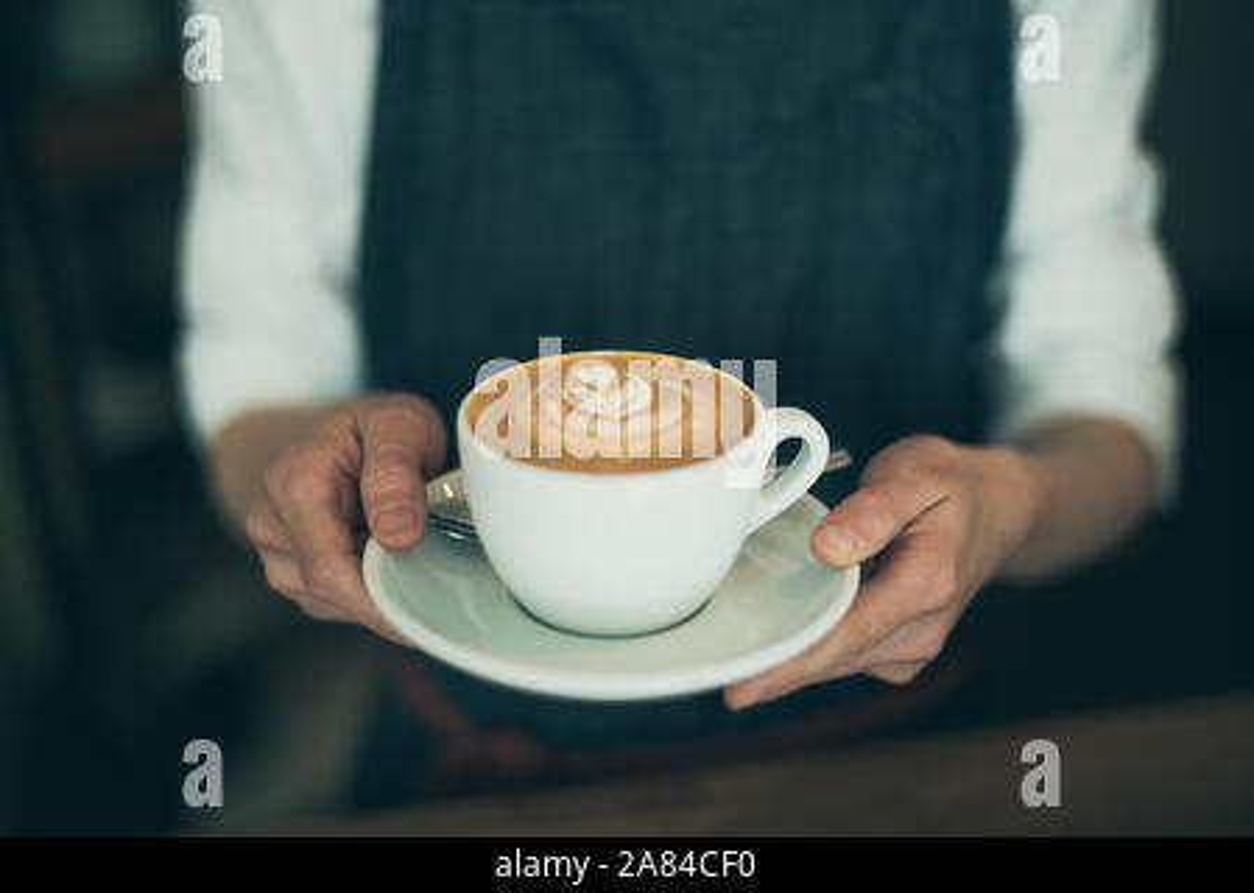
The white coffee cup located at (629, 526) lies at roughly 21.4 inches from the camera.
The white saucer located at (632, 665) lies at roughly 21.7 inches from the camera.
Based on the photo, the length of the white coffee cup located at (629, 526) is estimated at 4.3 inches.
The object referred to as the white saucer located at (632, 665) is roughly 5.8 inches long.
